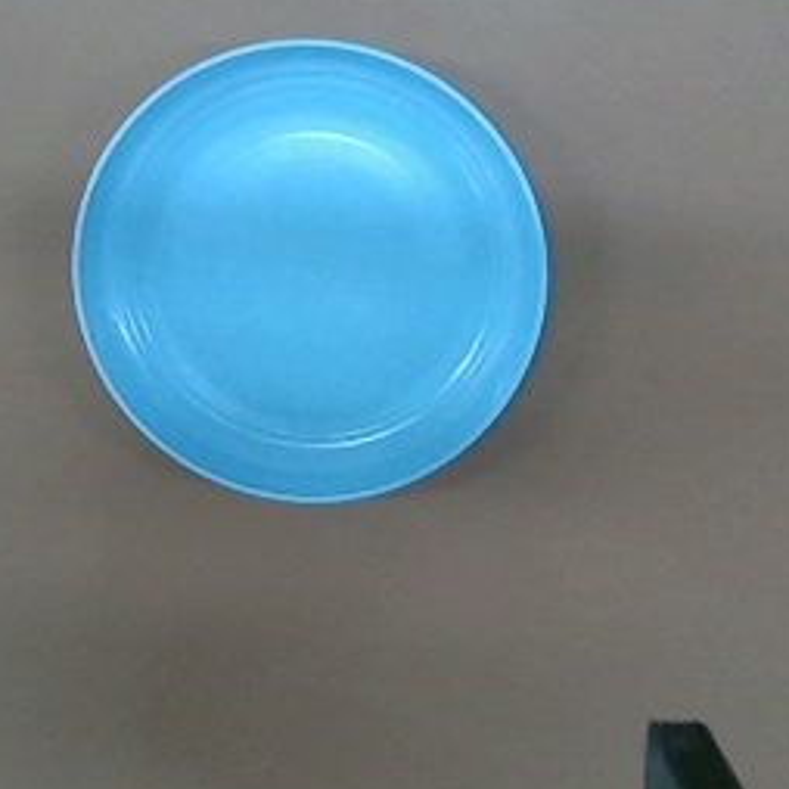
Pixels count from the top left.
### Looking at the blue plate at pixel column 309, row 262, how wide is it, in millimetres? A rough figure will do. Leave out the unit.
197

### what is distance of the blue plate at pixel column 309, row 262 to the camera
I need it in millimetres. A rough figure will do. Leave out the unit.
520

